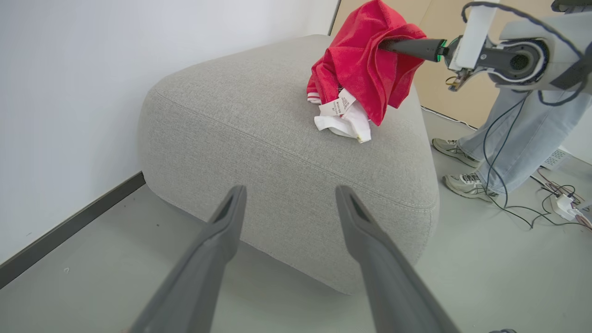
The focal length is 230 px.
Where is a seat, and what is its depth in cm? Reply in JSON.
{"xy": [258, 125], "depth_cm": 33.8}
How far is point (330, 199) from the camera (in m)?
0.319
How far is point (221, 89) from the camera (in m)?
0.371
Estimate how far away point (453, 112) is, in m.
1.593
